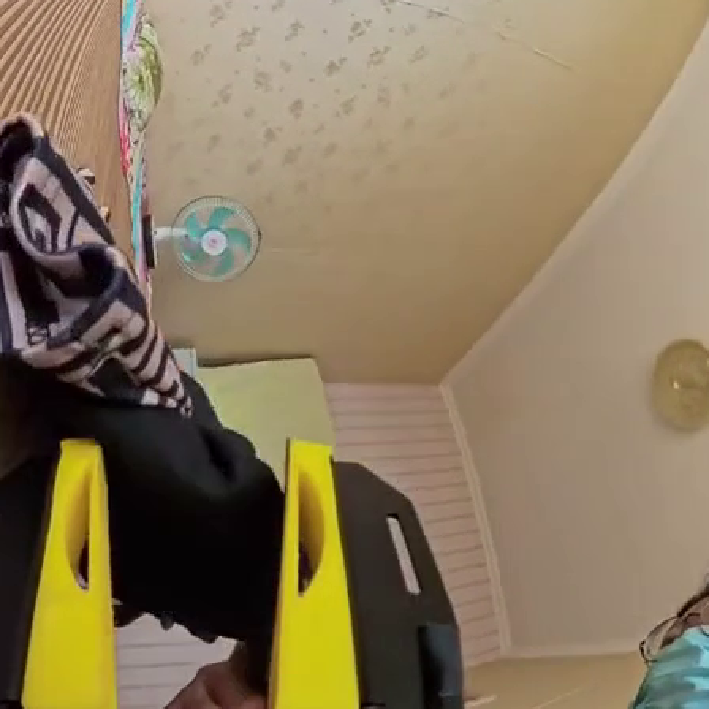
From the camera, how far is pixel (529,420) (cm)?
I'd say 361.2 cm.
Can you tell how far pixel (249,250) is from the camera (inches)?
It's roughly 83.7 in from the lens.
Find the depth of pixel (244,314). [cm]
305.0 cm from the camera.
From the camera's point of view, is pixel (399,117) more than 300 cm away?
no
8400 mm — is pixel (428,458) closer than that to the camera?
yes
